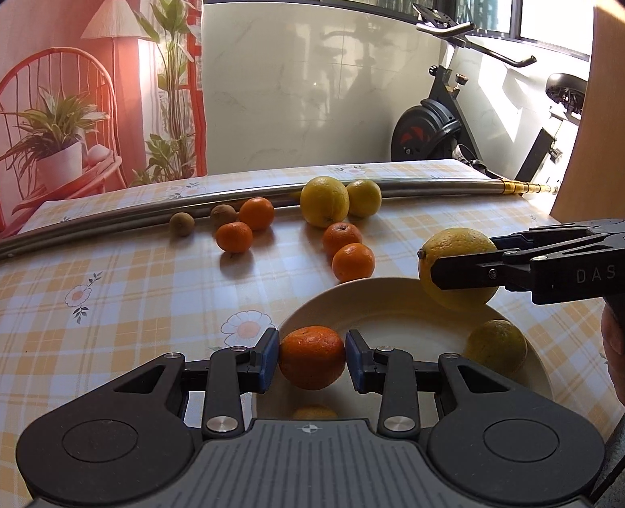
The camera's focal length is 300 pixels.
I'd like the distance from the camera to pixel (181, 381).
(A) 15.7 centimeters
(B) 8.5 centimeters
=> B
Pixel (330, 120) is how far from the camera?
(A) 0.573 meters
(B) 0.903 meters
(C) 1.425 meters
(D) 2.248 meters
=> C
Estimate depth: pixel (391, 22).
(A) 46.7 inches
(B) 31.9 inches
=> A
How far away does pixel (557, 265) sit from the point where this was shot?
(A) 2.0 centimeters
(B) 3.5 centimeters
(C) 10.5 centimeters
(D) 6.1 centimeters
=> C
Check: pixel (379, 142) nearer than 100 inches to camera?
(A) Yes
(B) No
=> A
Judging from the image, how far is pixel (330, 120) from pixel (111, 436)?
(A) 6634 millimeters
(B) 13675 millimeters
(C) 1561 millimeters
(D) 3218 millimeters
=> C
